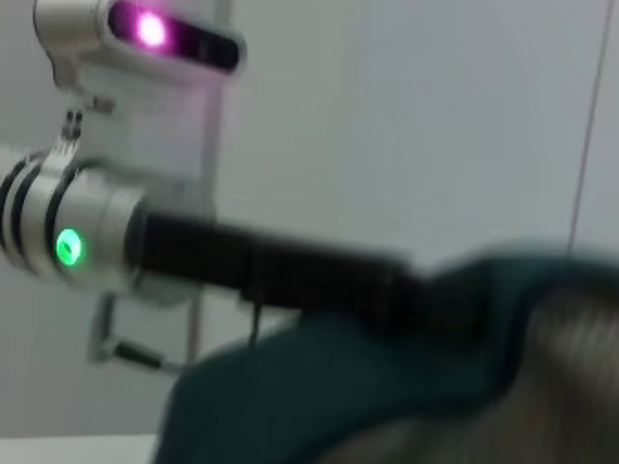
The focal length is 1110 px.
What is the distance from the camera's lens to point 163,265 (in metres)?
0.437

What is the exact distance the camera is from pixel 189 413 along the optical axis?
0.363 m

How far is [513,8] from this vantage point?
79.7 centimetres

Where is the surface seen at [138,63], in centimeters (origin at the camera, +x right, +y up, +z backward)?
(-7.3, 7.2, -47.4)

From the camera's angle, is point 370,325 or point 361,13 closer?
point 370,325

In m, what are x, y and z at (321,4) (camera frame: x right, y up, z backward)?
(0.011, 0.218, -1.083)

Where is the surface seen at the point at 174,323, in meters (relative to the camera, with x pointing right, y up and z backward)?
(-0.180, -0.123, -1.472)

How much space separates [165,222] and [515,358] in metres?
0.158

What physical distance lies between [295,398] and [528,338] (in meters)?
0.075

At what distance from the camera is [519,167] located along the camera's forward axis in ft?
2.604

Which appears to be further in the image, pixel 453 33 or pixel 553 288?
pixel 453 33

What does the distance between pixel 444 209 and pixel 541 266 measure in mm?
544

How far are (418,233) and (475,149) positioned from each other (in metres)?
0.108

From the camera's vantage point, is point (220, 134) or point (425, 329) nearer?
point (425, 329)

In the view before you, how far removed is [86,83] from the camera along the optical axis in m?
0.479

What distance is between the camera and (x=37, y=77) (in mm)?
1326

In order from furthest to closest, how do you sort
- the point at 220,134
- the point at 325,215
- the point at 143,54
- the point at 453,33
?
the point at 220,134 → the point at 325,215 → the point at 453,33 → the point at 143,54

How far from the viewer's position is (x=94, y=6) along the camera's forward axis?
1.503ft

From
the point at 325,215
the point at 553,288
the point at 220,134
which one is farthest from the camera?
the point at 220,134

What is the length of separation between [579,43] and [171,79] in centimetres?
34.2

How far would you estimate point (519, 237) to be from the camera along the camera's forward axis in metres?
0.797

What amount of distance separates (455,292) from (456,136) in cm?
51.3

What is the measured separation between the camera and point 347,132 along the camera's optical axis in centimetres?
103.4
